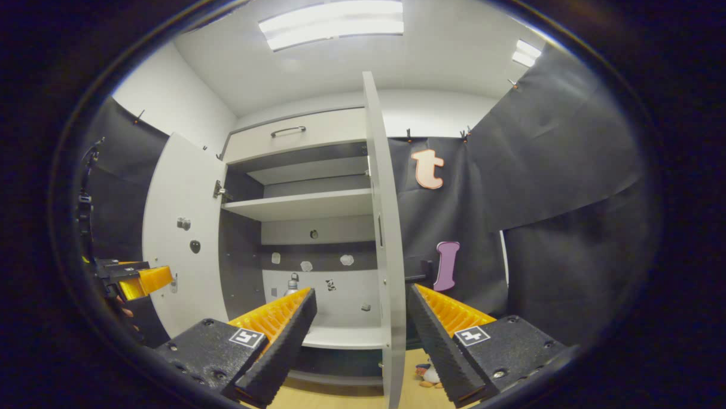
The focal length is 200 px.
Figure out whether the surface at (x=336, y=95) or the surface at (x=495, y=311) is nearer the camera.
the surface at (x=495, y=311)

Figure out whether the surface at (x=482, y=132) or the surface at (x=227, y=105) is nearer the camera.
the surface at (x=482, y=132)

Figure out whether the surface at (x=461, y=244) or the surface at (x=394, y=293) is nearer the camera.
the surface at (x=394, y=293)

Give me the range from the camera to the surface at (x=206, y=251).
34.8 cm

